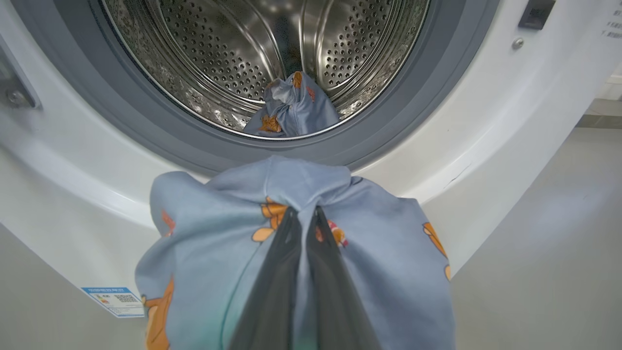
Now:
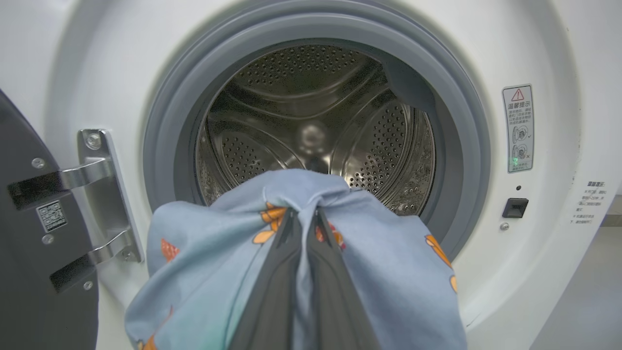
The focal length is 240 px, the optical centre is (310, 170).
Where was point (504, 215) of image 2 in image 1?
[521, 24]
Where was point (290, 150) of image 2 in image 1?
[251, 6]
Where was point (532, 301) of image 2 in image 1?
[528, 145]
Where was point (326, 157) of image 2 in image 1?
[296, 17]
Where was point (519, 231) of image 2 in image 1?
[534, 50]
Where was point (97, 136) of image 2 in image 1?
out of view
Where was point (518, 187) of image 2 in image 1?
out of view
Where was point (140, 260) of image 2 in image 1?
[33, 104]
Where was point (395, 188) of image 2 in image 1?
[379, 61]
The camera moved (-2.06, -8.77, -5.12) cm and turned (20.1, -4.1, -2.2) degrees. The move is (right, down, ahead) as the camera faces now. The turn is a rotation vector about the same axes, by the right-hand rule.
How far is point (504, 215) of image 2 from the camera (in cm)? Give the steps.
In image 1: (521, 24)
Lens distortion: too large to triangulate
Estimated depth ~ 24.0 cm
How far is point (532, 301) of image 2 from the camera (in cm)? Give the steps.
In image 1: (528, 145)
Lens distortion: too large to triangulate
Estimated depth ~ 26.1 cm
